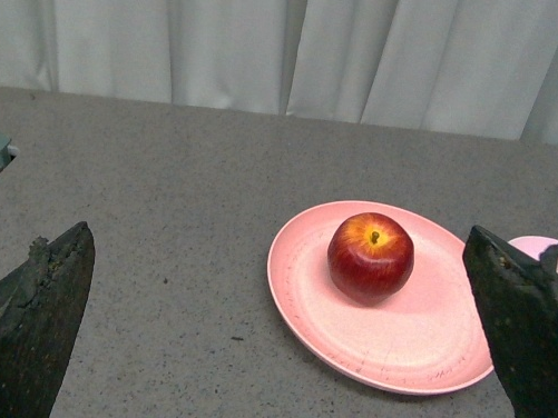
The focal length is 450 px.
If you push the apple toward the centre of the photo, on which side of it are you, right or left?
Right
Scanning the photo from its right edge to its left, does the centre come after or before the salmon-pink plate seen at [419, 342]?
After
Which half of the picture would contain the part of the salmon-pink plate seen at [419, 342], right or left, after a flip that keeps the top and bottom edges where they are?
Left
Looking at this photo directly, which side of the picture is the apple on, right or left?
Right
